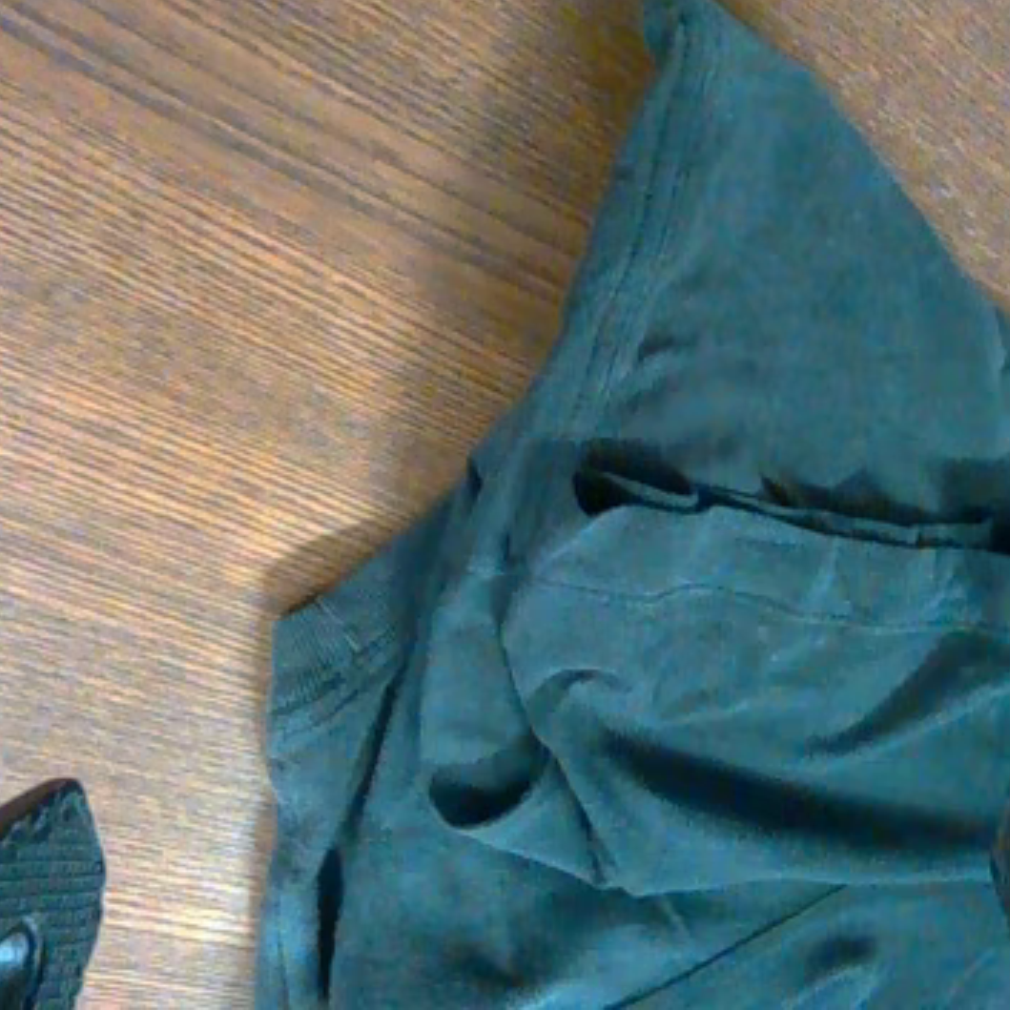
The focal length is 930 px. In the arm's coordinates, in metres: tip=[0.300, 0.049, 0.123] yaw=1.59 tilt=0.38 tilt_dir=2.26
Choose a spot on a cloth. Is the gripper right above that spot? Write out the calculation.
Cloth: pixel (670, 699)
Going straight down, the gripper lands at: (382, 513)
Gap right in the image ≈ 0.069 m
Gap up in the image ≈ -0.048 m
Image right, in the arm's axes = (cos(yaw), sin(yaw)) = (cos(1.59), sin(1.59)) = (-0.019, 1.000)
Image up, in the arm's axes = (-sin(yaw), cos(yaw)) = (-1.000, -0.019)
Move = gap right × image right + gap up × image up = 0.069 × (-0.019, 1.000) + (-0.048) × (-1.000, -0.019) = (0.047, 0.070) m
New position = tip + move = (0.300, 0.049) + (0.047, 0.070) = (0.347, 0.119) m
Length of the move = √(0.047² + 0.070²) = 0.084 m
Lined up (within 0.02 m)? 0.084 ≥ 0.02, so no
